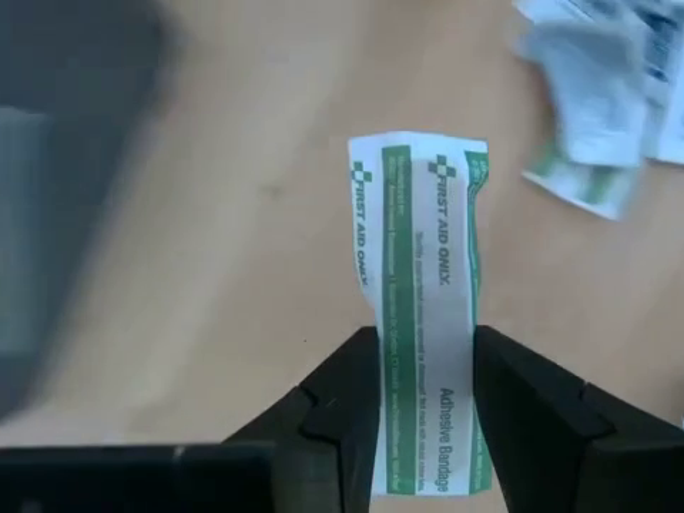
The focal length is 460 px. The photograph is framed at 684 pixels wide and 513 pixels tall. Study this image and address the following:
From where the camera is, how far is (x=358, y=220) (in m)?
0.105

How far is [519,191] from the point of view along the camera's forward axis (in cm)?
16.0

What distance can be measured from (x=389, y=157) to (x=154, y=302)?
0.386 ft

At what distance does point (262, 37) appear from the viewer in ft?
0.560

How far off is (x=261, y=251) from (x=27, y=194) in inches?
3.58

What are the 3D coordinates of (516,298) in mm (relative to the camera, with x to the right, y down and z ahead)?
(63, 15, 161)

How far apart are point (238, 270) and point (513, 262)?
100 mm

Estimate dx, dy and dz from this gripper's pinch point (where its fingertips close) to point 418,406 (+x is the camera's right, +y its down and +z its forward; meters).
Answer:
(-0.001, 0.015, -0.002)

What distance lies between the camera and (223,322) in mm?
174

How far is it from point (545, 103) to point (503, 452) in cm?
12.5

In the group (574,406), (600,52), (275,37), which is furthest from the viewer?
(275,37)

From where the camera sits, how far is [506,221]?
161 millimetres

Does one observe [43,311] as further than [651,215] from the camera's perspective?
Yes

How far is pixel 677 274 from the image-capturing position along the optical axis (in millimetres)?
153

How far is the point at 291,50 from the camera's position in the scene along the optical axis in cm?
17.0

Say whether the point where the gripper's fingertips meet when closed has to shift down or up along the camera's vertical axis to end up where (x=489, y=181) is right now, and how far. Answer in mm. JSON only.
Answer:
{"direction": "up", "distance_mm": 47}

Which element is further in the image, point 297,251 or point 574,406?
point 297,251

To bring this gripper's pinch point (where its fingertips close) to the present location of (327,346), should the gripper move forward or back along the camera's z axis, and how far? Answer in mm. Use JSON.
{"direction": "forward", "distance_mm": 61}

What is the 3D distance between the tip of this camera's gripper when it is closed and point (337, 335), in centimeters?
6.5

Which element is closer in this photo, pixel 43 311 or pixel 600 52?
pixel 600 52

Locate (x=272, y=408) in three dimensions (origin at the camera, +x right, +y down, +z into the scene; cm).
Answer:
(-1.0, 2.2, 6.9)

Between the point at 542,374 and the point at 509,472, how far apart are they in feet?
0.067

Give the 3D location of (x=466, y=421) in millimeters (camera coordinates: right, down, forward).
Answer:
(29, 39, 106)

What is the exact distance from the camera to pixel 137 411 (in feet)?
0.585

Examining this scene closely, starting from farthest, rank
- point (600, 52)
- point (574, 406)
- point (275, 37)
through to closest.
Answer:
point (275, 37) > point (600, 52) > point (574, 406)

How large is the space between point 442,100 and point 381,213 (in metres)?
0.081

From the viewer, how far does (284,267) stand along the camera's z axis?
0.561ft
